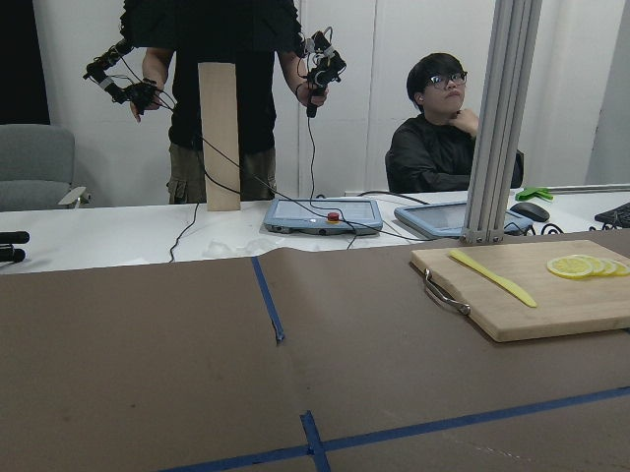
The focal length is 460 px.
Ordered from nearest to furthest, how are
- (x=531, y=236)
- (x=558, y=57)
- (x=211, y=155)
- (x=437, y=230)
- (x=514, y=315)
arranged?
1. (x=514, y=315)
2. (x=531, y=236)
3. (x=437, y=230)
4. (x=211, y=155)
5. (x=558, y=57)

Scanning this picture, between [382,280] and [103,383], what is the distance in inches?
14.72

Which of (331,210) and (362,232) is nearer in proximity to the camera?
(362,232)

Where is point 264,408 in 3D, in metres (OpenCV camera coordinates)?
(-0.045, 0.149, 0.400)

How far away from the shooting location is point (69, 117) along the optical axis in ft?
7.591

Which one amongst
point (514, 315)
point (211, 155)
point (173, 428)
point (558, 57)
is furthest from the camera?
point (558, 57)

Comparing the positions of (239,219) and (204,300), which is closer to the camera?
(204,300)

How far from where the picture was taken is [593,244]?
75.9 centimetres

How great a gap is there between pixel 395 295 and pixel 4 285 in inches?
20.54

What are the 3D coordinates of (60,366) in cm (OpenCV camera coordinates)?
(-25.1, 12.6, 44.9)

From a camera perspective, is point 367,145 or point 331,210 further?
point 367,145

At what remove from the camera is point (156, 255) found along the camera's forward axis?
98.5 cm

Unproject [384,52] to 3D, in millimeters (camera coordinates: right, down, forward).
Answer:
(386, -1047, 2571)

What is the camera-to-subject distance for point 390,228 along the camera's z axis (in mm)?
1175

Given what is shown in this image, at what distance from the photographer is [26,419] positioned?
14.96 inches

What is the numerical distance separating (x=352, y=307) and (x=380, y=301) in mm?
40

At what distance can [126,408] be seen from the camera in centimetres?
39.6

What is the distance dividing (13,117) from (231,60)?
156.0cm

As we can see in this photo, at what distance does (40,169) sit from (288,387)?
6.767 feet

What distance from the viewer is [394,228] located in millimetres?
1174

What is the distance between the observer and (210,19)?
112.9cm

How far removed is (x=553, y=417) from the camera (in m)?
0.396

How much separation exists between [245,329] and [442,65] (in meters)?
1.415
